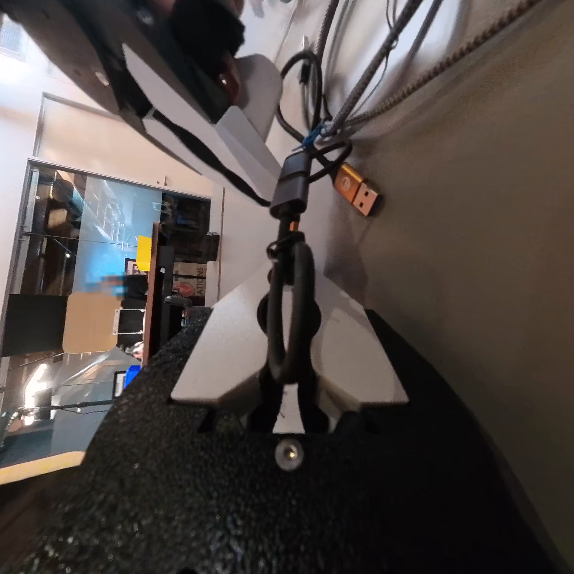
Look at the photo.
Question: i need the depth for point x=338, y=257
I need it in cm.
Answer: The distance between the camera and point x=338, y=257 comes out to 15 centimeters.

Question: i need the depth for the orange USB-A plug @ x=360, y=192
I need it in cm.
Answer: The distance between the camera and the orange USB-A plug @ x=360, y=192 comes out to 12 centimeters.

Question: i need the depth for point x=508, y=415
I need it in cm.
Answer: The distance between the camera and point x=508, y=415 comes out to 7 centimeters.

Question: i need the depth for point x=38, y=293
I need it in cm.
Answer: The distance between the camera and point x=38, y=293 comes out to 298 centimeters.

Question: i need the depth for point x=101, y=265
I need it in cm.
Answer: The distance between the camera and point x=101, y=265 comes out to 329 centimeters.

